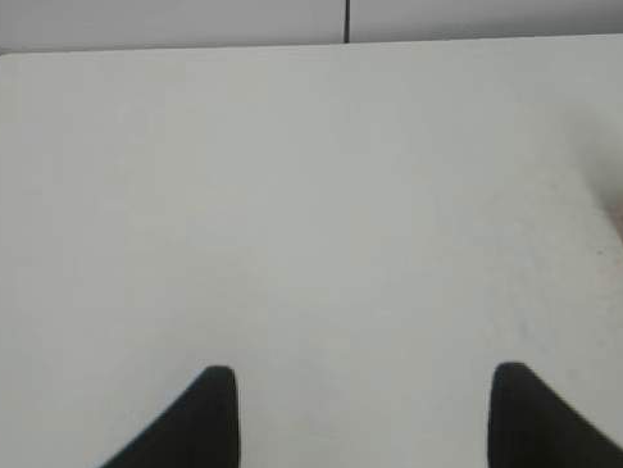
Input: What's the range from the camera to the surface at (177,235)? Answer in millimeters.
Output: The surface at (177,235) sits about 512 millimeters away.
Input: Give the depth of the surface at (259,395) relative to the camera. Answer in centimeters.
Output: About 40.7 centimeters from the camera.
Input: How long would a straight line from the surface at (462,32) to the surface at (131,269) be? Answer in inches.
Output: I get 19.6 inches.
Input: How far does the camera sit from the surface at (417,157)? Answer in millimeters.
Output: Depth: 582 millimeters.
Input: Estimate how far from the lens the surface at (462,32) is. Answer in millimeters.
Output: The surface at (462,32) sits about 758 millimeters away.
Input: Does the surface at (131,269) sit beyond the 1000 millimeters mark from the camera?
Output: no
